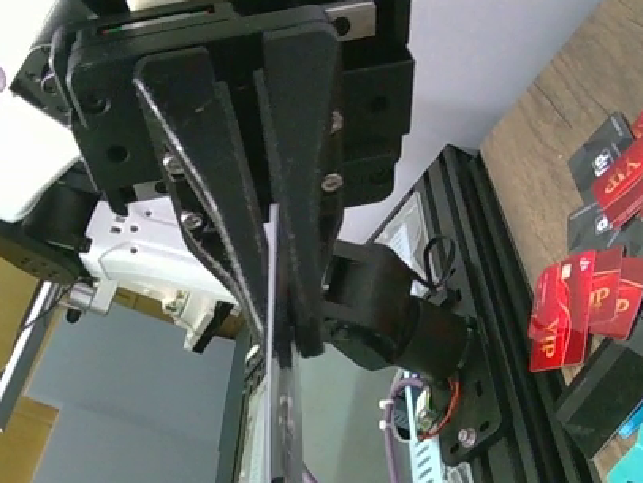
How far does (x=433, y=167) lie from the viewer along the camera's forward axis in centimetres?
78.0

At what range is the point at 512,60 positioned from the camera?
0.71 metres

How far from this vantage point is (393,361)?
20.26 inches

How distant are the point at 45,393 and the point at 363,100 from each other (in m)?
3.60

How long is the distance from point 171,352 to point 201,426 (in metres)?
0.49

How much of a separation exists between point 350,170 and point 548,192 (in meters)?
0.39

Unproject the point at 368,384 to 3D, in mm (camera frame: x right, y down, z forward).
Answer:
(51, 159, 685)

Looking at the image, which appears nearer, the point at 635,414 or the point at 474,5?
the point at 635,414

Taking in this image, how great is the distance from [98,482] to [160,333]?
951mm

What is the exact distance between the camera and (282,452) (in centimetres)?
9.3

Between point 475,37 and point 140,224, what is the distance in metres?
0.42

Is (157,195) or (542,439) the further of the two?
(542,439)

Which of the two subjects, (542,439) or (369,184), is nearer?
(369,184)

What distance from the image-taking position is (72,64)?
161 mm

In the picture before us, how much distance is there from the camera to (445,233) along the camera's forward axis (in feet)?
2.21

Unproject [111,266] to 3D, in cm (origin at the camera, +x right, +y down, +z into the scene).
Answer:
(-16.8, 2.0, 48.1)

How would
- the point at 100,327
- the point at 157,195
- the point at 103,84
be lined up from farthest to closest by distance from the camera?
1. the point at 100,327
2. the point at 157,195
3. the point at 103,84

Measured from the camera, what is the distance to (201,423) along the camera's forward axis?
347.8cm

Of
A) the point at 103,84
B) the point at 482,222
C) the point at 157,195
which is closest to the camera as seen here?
the point at 103,84

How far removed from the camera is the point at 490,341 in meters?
0.52

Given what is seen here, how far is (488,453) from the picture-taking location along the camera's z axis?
18.40 inches

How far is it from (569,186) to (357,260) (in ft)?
0.61

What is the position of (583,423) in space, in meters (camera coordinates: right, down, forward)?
(0.167, 0.117, 0.403)
